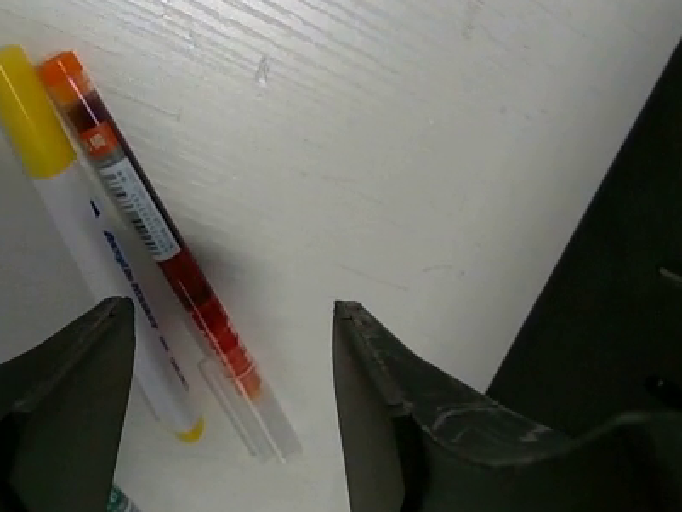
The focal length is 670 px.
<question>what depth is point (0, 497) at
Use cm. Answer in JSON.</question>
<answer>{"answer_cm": 7.1}</answer>
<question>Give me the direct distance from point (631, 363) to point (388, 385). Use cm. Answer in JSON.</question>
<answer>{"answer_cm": 14.2}</answer>
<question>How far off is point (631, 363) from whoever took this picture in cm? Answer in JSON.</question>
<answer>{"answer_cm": 21.3}</answer>
